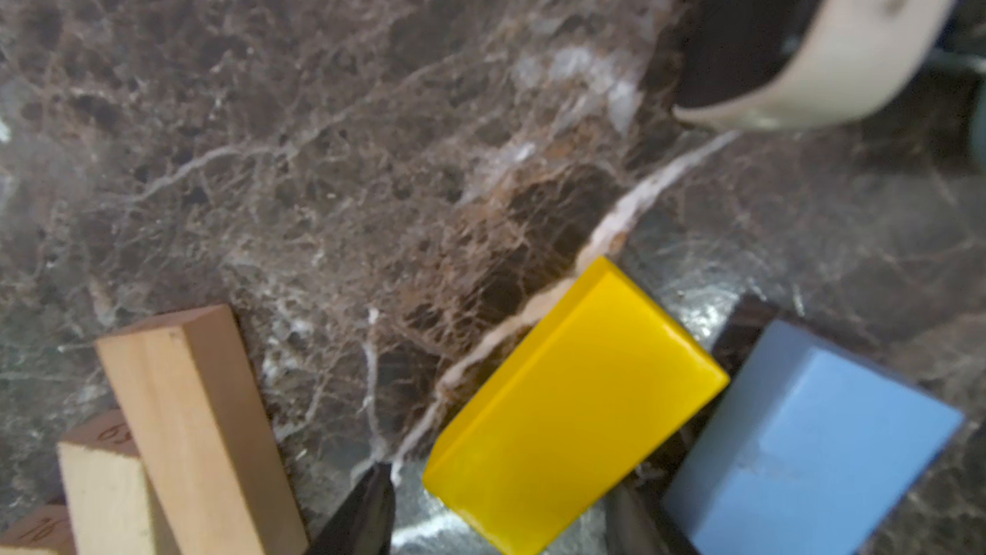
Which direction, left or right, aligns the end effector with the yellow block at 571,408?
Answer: right
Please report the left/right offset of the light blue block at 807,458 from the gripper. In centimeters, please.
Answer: right by 5.8
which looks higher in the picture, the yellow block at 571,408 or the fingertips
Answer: the yellow block at 571,408
